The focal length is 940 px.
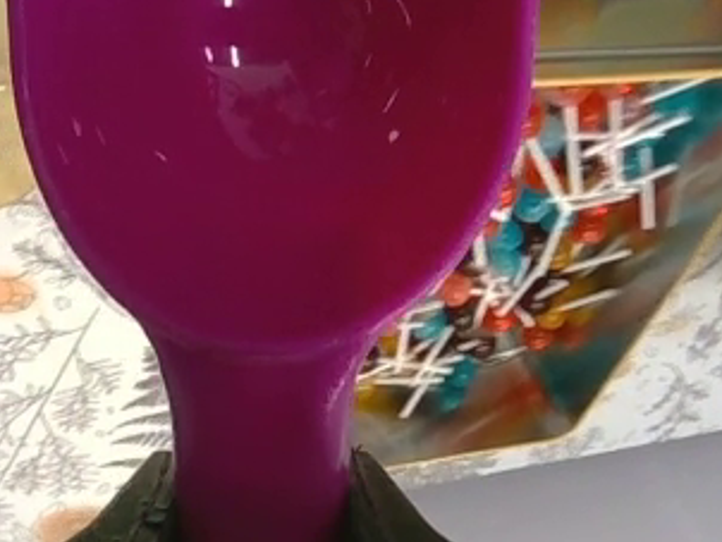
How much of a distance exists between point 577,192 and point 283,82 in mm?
247

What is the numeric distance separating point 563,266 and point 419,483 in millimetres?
196

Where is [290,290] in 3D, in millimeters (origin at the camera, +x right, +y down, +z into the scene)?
(-8, 2, 102)

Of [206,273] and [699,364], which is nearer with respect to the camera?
[206,273]

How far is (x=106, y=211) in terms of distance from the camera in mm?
100

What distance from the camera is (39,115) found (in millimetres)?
98

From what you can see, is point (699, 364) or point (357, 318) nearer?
point (357, 318)

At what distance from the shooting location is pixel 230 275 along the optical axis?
0.101 meters

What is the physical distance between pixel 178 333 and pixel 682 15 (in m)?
0.210

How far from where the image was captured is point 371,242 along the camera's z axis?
10.2 cm

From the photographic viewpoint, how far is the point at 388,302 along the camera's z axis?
103 millimetres

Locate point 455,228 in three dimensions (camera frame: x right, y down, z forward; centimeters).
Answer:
(1.0, -0.4, 10.2)

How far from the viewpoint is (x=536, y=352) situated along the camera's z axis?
41.1 centimetres

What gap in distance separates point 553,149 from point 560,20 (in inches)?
2.69

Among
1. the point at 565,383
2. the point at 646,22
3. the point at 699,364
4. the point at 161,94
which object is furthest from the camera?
the point at 699,364

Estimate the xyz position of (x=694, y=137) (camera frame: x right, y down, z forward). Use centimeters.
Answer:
(11.0, -4.4, 32.7)

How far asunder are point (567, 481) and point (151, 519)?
519 mm

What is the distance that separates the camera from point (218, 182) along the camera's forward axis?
100mm

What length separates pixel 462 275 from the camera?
1.176 feet

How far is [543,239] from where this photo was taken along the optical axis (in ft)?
1.165

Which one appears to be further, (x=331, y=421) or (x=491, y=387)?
(x=491, y=387)

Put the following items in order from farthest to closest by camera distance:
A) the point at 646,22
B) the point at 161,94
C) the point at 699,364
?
1. the point at 699,364
2. the point at 646,22
3. the point at 161,94
